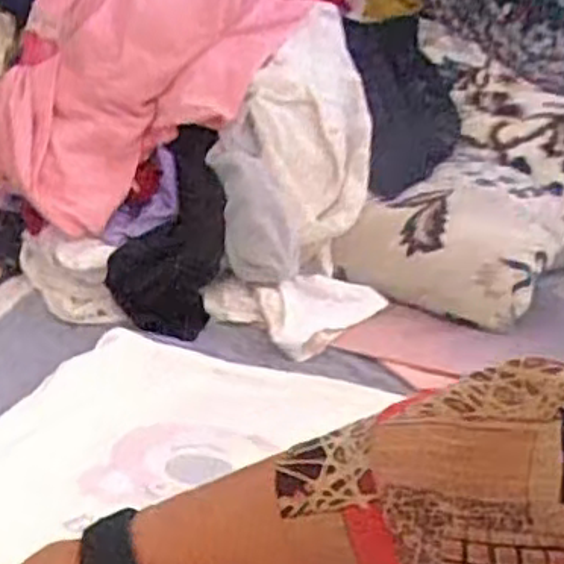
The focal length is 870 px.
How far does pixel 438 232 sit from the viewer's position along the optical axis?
84.1 cm

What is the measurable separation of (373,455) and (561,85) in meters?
0.963

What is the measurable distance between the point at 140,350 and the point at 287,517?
1.459 feet

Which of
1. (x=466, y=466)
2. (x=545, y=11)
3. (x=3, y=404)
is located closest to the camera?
(x=466, y=466)

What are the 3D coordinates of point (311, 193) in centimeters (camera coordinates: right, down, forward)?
(2.7, -8.5, 86.2)

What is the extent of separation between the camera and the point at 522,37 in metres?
1.198

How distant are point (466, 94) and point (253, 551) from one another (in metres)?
0.894

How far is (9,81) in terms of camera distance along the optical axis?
35.49 inches

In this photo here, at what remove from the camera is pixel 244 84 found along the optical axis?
89.2 centimetres

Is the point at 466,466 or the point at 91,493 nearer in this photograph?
the point at 466,466

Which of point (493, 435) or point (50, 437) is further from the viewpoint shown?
point (50, 437)

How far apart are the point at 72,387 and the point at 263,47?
44.9cm

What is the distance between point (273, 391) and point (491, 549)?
41.1 cm

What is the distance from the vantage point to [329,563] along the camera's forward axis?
29.9 centimetres

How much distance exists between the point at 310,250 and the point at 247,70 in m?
0.204

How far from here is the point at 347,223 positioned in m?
0.859

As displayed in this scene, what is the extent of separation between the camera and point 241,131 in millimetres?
880

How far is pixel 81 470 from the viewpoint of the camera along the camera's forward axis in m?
0.581

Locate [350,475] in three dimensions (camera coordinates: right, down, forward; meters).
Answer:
(0.024, 0.067, 0.303)

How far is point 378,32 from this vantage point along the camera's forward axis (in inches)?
46.16

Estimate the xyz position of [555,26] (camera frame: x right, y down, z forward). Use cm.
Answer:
(35.0, -32.8, 121.3)

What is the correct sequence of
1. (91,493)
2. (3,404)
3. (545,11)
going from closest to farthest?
(91,493) → (3,404) → (545,11)

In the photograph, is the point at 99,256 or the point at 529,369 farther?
the point at 99,256
